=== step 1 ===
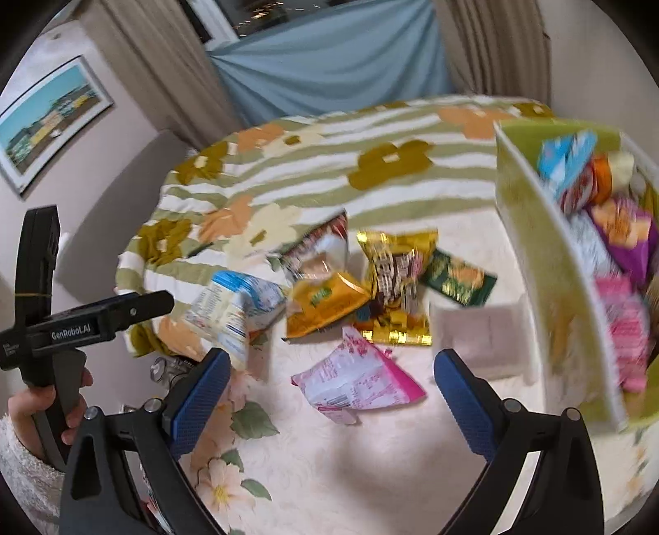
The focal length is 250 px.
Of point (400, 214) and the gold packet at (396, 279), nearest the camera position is the gold packet at (396, 279).
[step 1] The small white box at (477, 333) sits 18cm from the camera.
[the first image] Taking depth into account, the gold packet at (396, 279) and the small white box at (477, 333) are 9cm apart.
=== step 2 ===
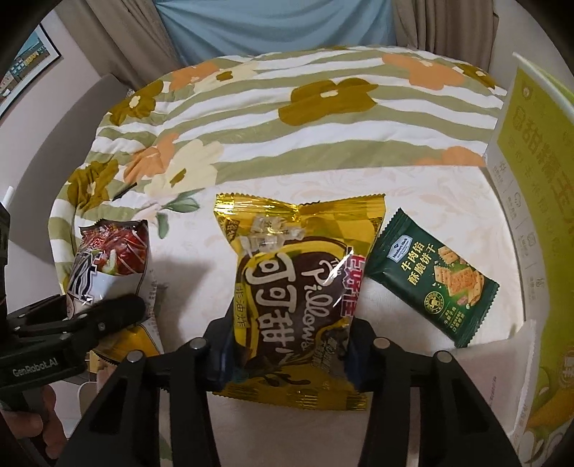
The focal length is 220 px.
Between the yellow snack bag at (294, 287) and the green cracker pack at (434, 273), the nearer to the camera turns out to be the yellow snack bag.
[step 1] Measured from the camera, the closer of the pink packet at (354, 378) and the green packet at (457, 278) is the pink packet.
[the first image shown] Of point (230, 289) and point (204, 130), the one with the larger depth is point (204, 130).
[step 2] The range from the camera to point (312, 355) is 8cm.
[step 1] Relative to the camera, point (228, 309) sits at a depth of 25cm.
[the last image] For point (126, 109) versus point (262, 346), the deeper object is point (126, 109).
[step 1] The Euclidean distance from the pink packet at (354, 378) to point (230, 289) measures 16cm.
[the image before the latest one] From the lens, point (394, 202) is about 58cm away.
